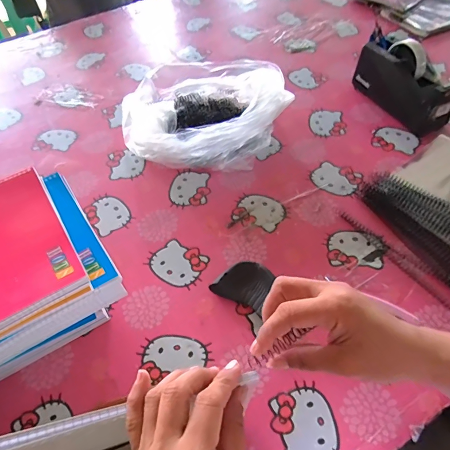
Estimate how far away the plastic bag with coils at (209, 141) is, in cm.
70.4
